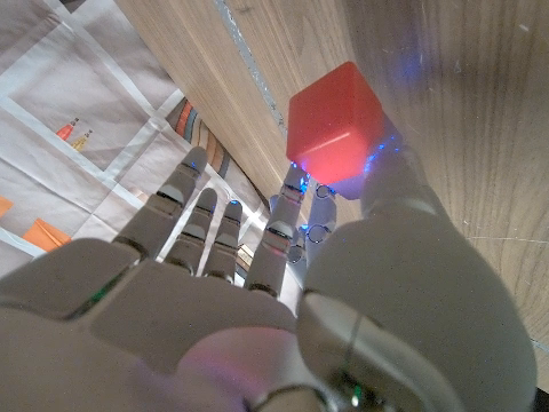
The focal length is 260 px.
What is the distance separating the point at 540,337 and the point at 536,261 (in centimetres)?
19.0

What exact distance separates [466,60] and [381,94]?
0.210ft

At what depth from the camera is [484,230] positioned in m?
0.291

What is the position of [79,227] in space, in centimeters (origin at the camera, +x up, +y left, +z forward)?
(-3.6, 35.5, 43.3)

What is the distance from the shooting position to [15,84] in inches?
13.61

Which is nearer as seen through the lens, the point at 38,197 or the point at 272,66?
the point at 272,66

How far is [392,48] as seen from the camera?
203 millimetres

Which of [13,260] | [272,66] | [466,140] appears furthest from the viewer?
[13,260]

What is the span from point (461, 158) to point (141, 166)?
487mm

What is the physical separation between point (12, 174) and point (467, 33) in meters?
0.561

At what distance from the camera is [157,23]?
37.2cm

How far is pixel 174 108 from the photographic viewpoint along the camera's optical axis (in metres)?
0.518

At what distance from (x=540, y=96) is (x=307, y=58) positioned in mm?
170

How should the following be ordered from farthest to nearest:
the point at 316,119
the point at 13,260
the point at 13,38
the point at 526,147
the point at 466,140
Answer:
the point at 13,260 > the point at 13,38 > the point at 466,140 > the point at 526,147 > the point at 316,119

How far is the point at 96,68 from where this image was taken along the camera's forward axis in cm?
40.9

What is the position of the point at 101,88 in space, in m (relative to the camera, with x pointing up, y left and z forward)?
(0.185, 0.298, 0.420)

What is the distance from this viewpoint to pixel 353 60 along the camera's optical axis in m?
0.229

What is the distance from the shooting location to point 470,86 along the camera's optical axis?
7.57 inches

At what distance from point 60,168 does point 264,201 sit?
1.492 ft

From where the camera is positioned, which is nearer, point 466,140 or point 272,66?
point 466,140

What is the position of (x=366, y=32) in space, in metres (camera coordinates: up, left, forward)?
(0.120, -0.068, 0.205)

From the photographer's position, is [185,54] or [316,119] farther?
[185,54]

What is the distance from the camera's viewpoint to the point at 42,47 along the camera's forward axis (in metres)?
0.358
